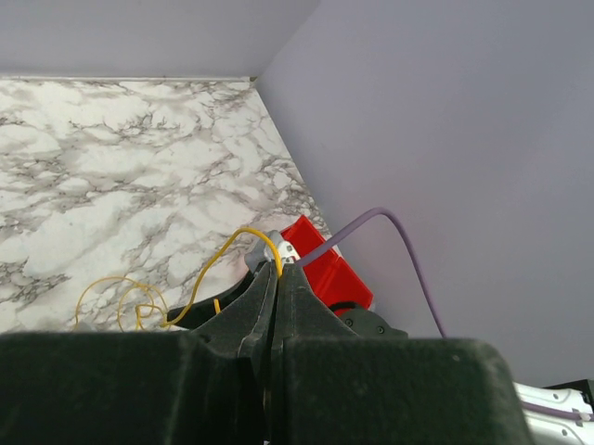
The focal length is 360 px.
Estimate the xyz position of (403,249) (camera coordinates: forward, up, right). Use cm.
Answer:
(84.5, -5.3, 24.1)

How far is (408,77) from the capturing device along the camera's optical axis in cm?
72.2

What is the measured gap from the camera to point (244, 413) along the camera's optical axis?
63mm

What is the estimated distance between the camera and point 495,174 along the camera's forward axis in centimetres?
67.1

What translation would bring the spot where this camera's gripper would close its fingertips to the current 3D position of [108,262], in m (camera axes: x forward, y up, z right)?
(0.403, -0.036, -0.286)

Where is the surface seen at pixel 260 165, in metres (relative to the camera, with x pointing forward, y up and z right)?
(0.837, 0.141, -0.090)

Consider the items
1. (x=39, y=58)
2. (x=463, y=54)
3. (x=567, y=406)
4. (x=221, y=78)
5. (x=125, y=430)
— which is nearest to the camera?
(x=125, y=430)

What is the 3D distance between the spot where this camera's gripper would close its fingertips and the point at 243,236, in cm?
59.3

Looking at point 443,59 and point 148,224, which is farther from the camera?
point 443,59

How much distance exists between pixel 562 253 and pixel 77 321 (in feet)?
2.594

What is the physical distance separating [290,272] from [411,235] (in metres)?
0.736

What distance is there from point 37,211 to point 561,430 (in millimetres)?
697

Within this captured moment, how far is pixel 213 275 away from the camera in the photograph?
65.6cm

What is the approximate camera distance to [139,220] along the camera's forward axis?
609 mm

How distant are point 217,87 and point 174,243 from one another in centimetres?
41.3

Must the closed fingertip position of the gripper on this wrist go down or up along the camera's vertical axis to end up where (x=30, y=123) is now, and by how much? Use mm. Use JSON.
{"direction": "up", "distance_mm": 178}

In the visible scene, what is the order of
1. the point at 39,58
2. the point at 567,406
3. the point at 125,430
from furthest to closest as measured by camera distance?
1. the point at 39,58
2. the point at 567,406
3. the point at 125,430

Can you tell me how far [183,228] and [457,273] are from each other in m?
0.569

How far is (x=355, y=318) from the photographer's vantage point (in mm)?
297

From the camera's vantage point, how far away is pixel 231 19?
70.1 cm

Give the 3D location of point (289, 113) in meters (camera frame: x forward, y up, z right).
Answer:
(0.932, 0.291, -0.027)

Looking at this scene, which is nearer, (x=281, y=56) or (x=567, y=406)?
(x=567, y=406)

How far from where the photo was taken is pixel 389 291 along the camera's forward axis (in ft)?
2.964

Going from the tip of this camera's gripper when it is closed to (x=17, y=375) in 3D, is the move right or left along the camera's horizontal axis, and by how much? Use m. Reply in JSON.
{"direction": "left", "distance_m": 0.019}

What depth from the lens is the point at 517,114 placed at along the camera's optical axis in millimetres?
618

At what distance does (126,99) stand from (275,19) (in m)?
0.351

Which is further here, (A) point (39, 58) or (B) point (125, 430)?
(A) point (39, 58)
